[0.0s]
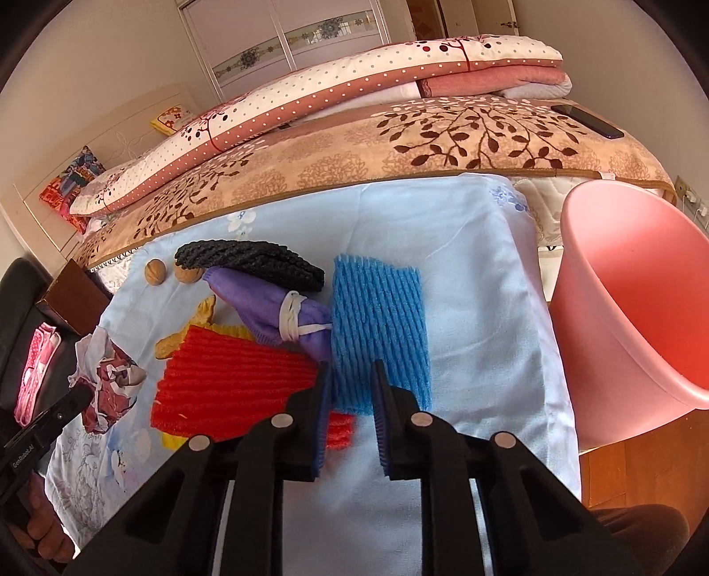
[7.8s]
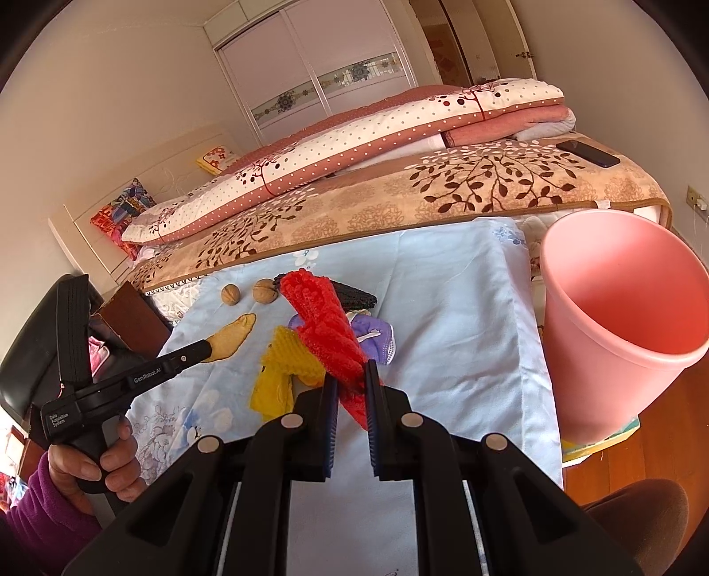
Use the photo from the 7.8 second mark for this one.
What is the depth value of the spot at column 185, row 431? 9.5 inches, roughly.
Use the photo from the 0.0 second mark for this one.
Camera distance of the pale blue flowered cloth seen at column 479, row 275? The camera is 6.6 inches from the pale blue flowered cloth seen at column 479, row 275.
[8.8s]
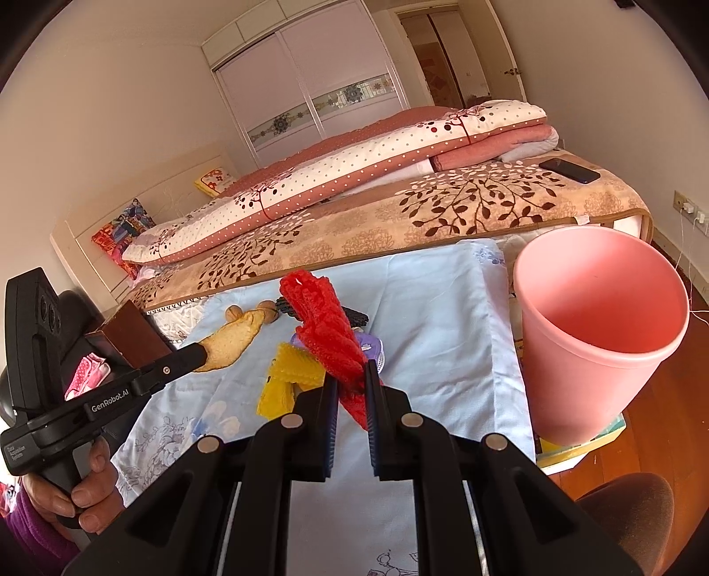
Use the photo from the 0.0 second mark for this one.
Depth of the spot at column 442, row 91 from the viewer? Maybe 16.4 inches.
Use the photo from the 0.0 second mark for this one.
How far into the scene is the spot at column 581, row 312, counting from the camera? The camera is 4.9 inches from the spot at column 581, row 312.
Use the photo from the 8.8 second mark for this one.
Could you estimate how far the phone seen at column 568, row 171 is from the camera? 15.5 inches.
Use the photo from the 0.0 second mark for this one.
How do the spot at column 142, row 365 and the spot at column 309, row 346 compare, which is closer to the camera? The spot at column 309, row 346 is closer.
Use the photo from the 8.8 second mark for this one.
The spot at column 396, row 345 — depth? Roughly 11.1 inches.
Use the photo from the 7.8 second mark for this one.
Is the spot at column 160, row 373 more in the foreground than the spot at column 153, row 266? Yes
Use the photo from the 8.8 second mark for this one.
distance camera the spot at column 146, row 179 Roughly 52.4 inches.
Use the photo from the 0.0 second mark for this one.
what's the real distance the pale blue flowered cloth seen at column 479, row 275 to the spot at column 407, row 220 My estimate is 3.3 inches.
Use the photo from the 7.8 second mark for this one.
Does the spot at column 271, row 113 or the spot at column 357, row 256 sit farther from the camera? It would be the spot at column 271, row 113.
